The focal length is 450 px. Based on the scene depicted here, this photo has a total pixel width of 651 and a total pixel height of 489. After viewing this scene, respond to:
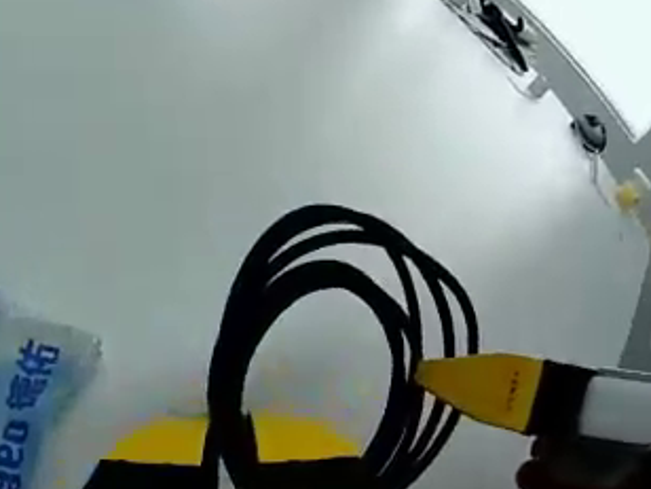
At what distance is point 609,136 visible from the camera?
71.02 inches

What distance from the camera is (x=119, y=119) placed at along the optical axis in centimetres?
22.8

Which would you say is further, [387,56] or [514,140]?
[514,140]

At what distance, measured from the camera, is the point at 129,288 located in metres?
0.182

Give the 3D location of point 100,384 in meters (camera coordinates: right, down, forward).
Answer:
(-0.086, 0.057, 0.153)

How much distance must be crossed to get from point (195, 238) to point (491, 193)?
1.202 feet

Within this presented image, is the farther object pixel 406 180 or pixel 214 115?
pixel 406 180

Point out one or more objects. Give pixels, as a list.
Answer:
- coiled black cable [337, 329]

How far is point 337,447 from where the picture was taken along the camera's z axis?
0.087 metres

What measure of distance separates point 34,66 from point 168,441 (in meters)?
0.238

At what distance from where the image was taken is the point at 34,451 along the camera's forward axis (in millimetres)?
110

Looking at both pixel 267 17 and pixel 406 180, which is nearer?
pixel 406 180

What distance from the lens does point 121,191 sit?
0.204 metres

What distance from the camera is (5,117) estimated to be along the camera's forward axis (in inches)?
7.14

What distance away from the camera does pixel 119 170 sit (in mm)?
210

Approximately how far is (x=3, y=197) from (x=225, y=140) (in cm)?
14.2

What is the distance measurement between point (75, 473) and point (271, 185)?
196mm

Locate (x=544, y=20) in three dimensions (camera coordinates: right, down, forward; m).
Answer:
(1.227, -1.128, 1.951)
